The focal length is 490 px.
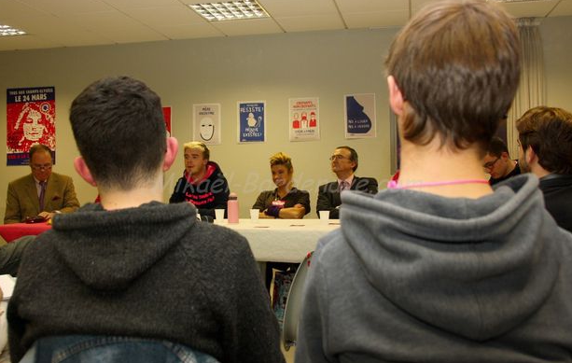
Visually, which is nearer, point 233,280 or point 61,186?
point 233,280

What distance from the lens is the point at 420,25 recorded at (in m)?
0.71

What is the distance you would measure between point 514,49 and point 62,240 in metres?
0.80

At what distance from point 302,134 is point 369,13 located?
160 cm

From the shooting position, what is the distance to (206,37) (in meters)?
6.18

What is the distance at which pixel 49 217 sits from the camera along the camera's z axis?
412 cm

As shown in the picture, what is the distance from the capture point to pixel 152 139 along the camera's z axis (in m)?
0.98

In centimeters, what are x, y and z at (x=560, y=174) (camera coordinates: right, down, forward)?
(94, -3, 168)

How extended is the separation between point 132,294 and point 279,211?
3446mm

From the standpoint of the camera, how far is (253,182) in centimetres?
612

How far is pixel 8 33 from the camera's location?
19.4ft

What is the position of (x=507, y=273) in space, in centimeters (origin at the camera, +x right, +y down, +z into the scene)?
(30, 12, 66)

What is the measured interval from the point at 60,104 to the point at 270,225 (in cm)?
448

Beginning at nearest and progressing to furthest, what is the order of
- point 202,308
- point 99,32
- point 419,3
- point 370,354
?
point 370,354, point 202,308, point 419,3, point 99,32

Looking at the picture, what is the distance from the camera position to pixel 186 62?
6.28 meters

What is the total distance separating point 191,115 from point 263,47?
1.26 meters

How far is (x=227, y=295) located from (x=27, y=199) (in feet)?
15.7

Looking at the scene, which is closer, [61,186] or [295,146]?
[61,186]

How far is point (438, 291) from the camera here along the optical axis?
0.65 m

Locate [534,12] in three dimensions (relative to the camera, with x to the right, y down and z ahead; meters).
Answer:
(2.65, -1.81, 5.24)

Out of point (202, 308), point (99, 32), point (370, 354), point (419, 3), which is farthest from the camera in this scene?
point (99, 32)

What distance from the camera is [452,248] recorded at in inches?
25.6

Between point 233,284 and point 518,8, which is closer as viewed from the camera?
point 233,284
